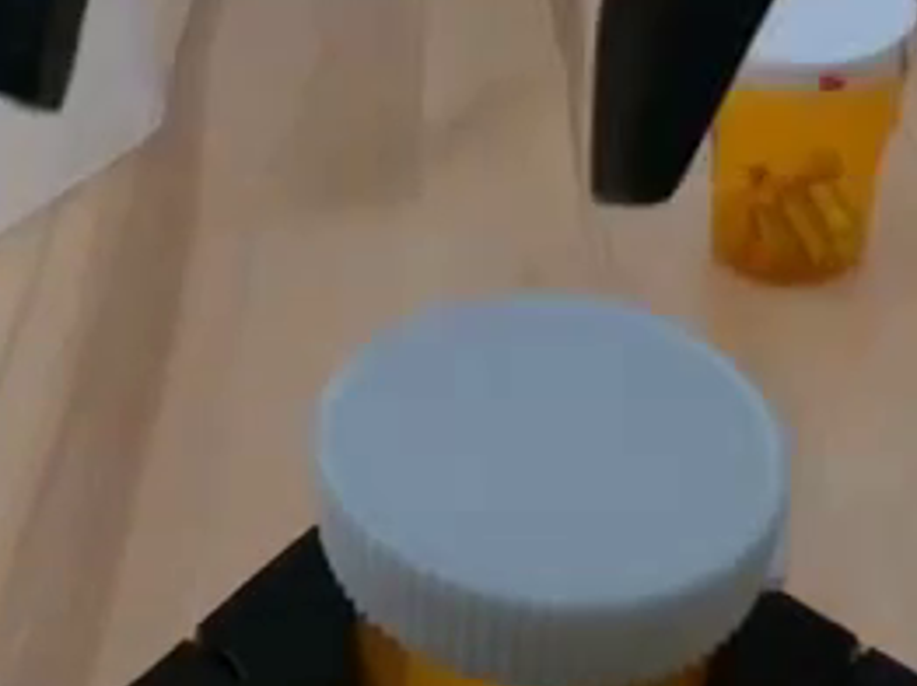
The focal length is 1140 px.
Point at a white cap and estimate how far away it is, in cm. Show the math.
Position in the image: (551, 442)
Edge pixels: (320, 495), (785, 495)
Apparent span = 785 - 320 = 465 px
Physical span ~ 2.6 cm
Depth = focal length * physical span / apparent span = 1140 * 2.6 / 465 = 6.4 cm
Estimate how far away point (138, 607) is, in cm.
25.5
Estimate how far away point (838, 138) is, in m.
0.252
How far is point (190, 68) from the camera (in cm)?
41.1
